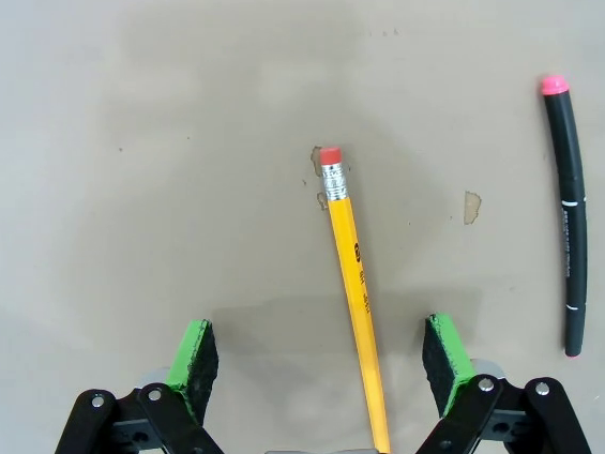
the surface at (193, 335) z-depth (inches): 5.1
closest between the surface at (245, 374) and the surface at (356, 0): surface at (356, 0)
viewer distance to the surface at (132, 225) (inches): 5.5
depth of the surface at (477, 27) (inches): 4.4
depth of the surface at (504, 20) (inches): 4.4
